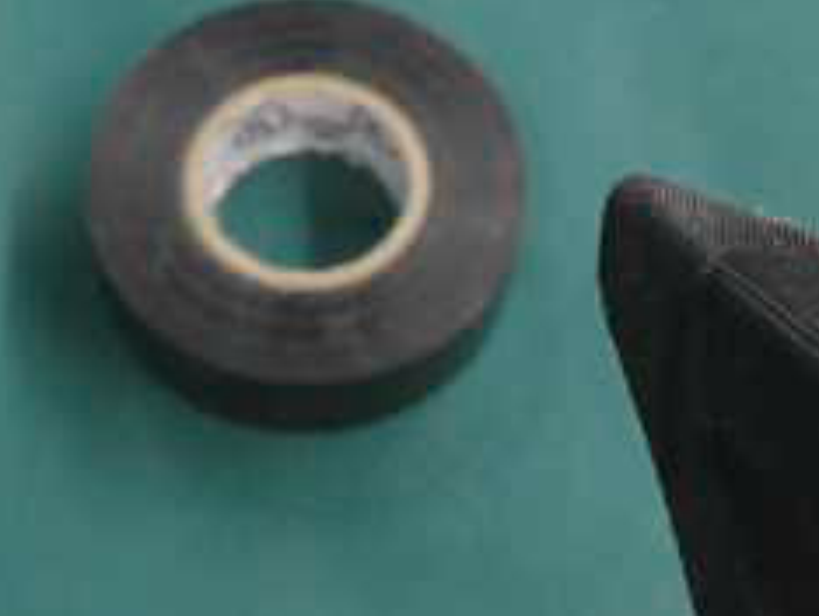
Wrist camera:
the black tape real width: 0.064m
